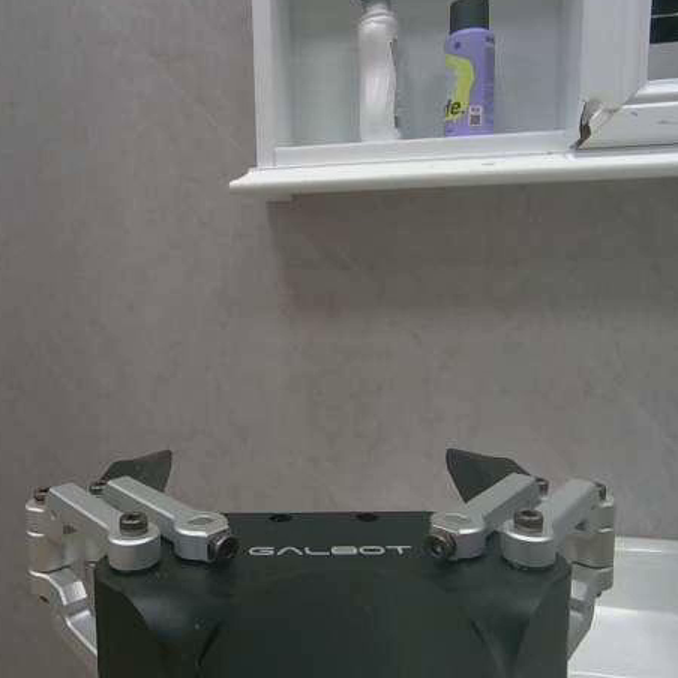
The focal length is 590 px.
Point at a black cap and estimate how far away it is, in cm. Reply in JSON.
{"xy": [468, 11], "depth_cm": 51.0}
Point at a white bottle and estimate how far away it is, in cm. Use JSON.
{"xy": [378, 24], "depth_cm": 53.9}
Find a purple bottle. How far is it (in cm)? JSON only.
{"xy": [468, 47], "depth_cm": 50.7}
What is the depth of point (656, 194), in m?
0.555
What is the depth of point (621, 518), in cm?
60.7
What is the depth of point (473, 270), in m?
0.606
